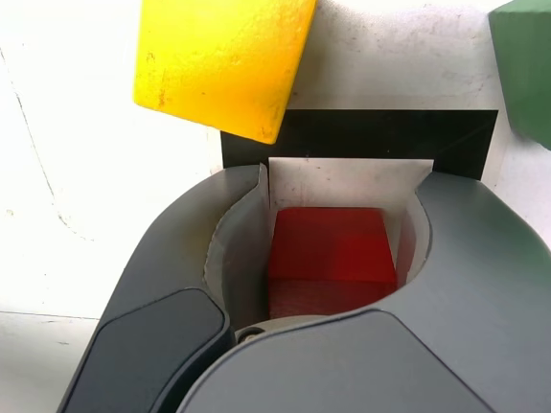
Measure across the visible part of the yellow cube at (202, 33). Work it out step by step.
Real span ≈ 4.0 cm
Opposite edges: (140, 15), (299, 62)
Apparent span = √((299 - 140)² + (62 - 15)²) = 166 px
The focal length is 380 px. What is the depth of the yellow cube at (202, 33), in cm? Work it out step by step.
Distance from the camera = focal length · real span / apparent span = 380 · 4.0 / 166 = 9.2 cm
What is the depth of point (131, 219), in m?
0.17
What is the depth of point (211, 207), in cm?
9.9
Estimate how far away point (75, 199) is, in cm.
16.4
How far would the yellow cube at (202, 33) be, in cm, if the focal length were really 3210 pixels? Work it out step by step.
Distance from the camera = focal length · real span / apparent span = 3210 · 4.0 / 166 = 77.3 cm
